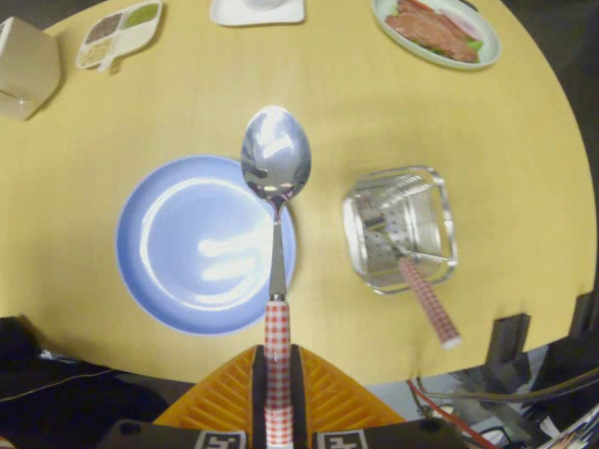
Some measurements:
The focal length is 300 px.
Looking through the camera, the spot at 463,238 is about 32 centimeters away.
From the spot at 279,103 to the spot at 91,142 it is 27 centimeters.
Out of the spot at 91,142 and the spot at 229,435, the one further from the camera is the spot at 91,142.
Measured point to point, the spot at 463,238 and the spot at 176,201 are 33 centimeters apart.
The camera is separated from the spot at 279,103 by 33 centimeters.
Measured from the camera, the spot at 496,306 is 31 centimeters away.
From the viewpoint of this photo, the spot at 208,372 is 32 centimeters away.
